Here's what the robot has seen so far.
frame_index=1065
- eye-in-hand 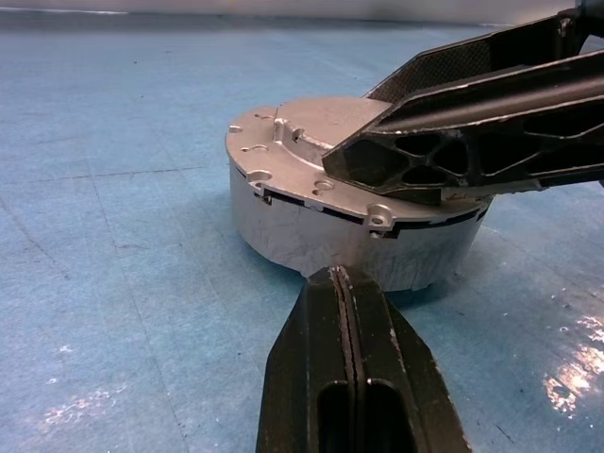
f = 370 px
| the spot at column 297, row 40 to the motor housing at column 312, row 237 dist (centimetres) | 42.6 |
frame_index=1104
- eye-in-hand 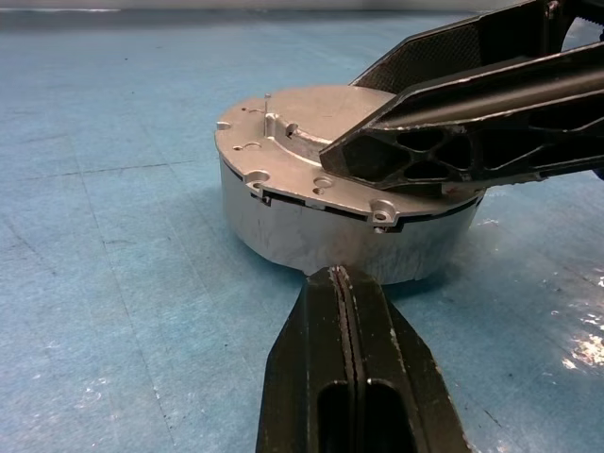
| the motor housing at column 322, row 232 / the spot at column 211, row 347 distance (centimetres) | 4.6 |
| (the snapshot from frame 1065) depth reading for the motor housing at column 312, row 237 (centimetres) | 10.5 |
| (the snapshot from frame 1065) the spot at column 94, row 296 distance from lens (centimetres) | 11.7 |
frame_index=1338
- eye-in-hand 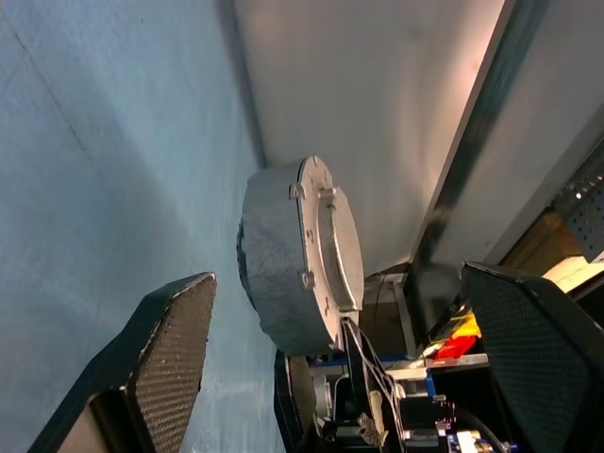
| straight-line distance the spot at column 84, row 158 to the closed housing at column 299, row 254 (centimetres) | 10.9 |
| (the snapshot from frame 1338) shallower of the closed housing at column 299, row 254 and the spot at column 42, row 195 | closed housing at column 299, row 254 |
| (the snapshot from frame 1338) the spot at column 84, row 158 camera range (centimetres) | 15.2 |
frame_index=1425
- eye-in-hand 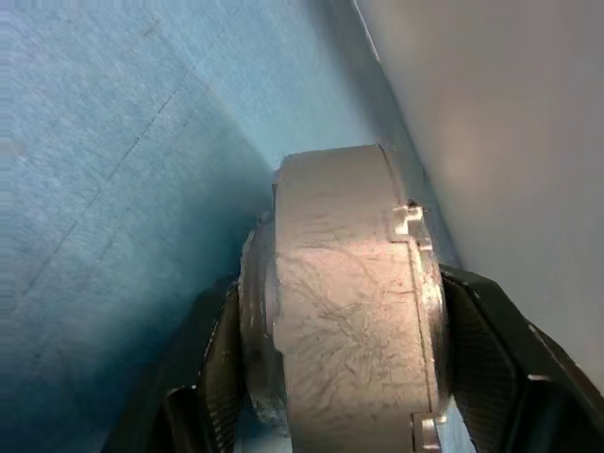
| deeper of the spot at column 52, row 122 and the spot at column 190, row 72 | spot at column 190, row 72 |
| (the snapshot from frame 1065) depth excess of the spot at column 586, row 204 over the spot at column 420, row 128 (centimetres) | 13.0 |
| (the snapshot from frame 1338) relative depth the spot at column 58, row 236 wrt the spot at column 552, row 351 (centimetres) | 6.5 |
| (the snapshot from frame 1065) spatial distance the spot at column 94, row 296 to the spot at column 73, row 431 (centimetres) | 4.3 |
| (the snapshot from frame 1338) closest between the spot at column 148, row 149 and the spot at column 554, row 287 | spot at column 554, row 287 |
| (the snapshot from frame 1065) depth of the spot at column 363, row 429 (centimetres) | 6.1 |
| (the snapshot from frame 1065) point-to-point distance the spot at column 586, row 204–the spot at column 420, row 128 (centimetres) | 19.0 |
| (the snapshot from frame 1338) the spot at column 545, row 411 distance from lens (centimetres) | 7.0 |
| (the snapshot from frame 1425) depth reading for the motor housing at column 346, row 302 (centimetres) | 7.1 |
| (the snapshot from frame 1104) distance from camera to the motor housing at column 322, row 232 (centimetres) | 10.1 |
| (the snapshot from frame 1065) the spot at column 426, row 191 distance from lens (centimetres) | 9.6 |
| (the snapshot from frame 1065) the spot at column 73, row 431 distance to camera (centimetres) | 8.6 |
